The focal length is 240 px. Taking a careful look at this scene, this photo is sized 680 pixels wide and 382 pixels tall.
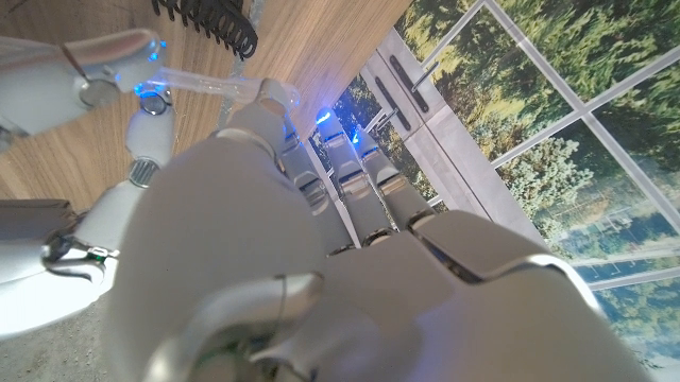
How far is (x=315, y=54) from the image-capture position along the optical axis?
0.403m

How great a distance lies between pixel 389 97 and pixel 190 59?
13.42 inches

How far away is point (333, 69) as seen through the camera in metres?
0.458

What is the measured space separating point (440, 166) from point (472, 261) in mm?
415

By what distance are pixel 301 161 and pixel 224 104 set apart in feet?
1.076

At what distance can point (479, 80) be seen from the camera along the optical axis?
0.369m

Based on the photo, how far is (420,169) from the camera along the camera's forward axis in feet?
1.527

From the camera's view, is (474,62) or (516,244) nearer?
(516,244)

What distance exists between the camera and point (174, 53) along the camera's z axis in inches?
11.31

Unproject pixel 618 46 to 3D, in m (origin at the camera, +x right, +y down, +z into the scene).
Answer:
(0.324, -0.157, 0.272)

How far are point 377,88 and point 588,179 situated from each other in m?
0.354

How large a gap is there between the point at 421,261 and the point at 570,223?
40.5 centimetres

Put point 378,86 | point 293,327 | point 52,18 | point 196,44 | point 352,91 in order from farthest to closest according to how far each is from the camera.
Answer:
point 352,91, point 378,86, point 196,44, point 52,18, point 293,327

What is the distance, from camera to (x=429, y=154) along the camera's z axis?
17.59 inches

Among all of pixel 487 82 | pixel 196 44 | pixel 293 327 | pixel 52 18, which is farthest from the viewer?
pixel 487 82

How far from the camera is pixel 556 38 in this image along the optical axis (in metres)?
0.305

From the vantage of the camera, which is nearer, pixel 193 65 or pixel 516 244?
pixel 516 244

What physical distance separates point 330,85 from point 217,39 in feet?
0.877

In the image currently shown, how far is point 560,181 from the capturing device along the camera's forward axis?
12.96 inches

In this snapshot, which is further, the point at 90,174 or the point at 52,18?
the point at 90,174

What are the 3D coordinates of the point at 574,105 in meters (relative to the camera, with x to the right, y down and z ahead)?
(0.307, -0.107, 0.305)

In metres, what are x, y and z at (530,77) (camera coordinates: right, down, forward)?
(0.271, -0.150, 0.329)

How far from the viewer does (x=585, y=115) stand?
30.0 centimetres
